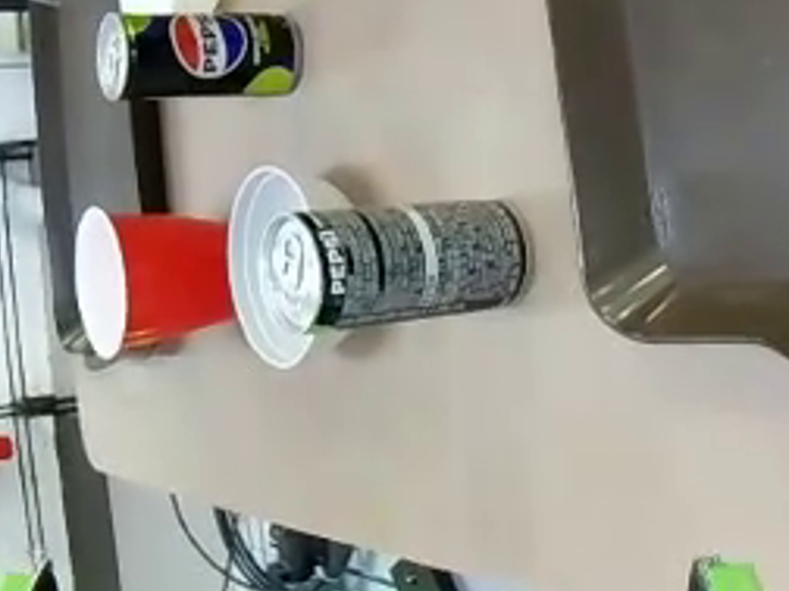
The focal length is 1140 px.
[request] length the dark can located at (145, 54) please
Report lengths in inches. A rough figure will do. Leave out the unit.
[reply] 5
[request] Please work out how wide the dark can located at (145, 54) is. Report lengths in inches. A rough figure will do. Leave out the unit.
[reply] 2
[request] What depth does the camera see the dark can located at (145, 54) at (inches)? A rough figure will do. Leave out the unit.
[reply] 25
